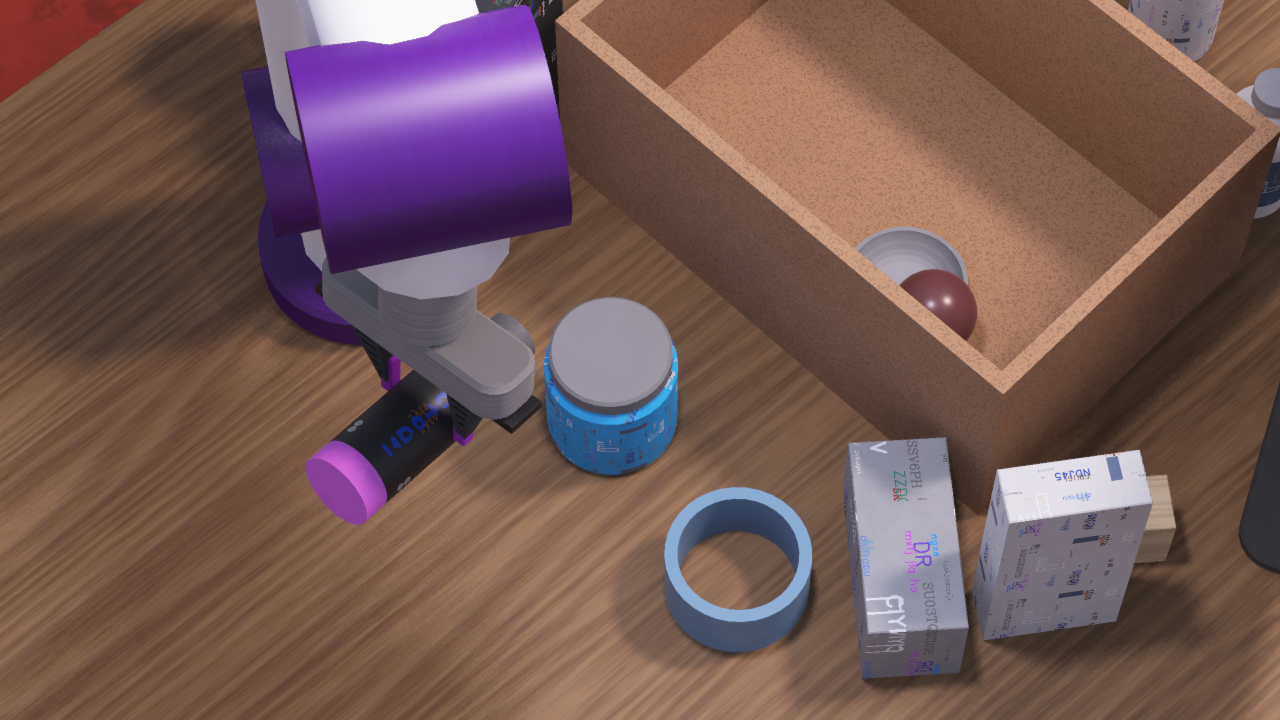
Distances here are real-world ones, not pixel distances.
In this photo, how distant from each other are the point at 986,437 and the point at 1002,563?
0.301 ft

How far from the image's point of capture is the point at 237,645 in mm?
2054

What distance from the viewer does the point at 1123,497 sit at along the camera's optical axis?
1906 mm

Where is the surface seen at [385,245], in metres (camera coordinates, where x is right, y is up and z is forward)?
(-0.118, 0.053, 1.510)

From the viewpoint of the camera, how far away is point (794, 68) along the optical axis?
7.383ft

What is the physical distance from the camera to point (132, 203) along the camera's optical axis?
220.6cm

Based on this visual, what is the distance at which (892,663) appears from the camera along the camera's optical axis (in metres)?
2.022

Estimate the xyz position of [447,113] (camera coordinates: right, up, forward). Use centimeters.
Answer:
(-8.8, 11.2, 148.8)

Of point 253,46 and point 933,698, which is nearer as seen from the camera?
point 933,698

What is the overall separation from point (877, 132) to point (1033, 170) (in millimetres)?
109

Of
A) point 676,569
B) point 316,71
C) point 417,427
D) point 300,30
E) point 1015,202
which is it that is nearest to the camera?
point 316,71

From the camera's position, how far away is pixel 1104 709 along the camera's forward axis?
2.032 m

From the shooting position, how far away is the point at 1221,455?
6.934ft

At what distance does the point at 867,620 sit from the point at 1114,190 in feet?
1.298

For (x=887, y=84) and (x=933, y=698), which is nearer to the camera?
(x=933, y=698)

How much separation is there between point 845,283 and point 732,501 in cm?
15.8

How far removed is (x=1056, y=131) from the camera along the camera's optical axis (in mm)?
2220
